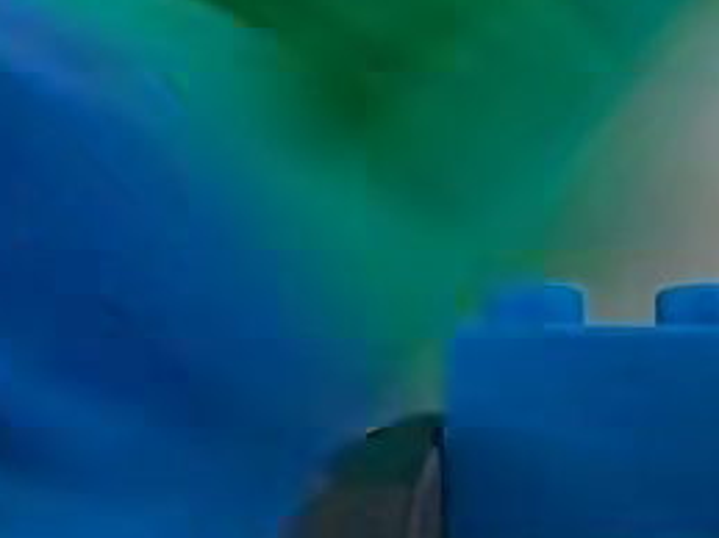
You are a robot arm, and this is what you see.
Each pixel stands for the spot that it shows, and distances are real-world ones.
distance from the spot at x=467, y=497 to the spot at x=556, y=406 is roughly 1 centimetre
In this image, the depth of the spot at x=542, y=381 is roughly 9 centimetres.
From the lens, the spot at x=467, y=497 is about 9 centimetres away.
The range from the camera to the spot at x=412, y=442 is 9 centimetres.
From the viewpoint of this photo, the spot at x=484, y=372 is 9 centimetres away.
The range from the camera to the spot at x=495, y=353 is 9 centimetres.
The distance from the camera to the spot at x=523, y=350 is 9 centimetres.
